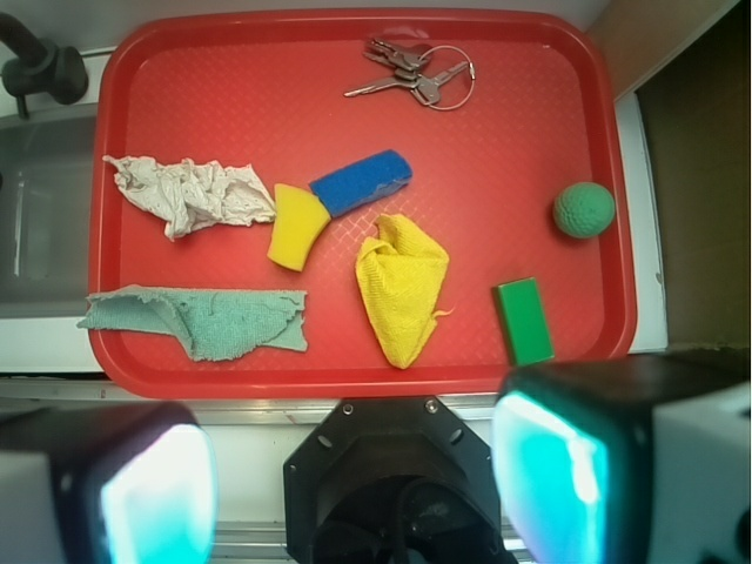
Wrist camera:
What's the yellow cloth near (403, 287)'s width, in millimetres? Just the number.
55
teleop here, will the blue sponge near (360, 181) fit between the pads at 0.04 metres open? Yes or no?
yes
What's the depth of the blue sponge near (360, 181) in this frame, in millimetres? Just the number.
282
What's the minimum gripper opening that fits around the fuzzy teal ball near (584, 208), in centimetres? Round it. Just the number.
4
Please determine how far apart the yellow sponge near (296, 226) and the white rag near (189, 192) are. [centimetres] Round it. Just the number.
9
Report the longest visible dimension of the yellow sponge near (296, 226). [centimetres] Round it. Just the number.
6
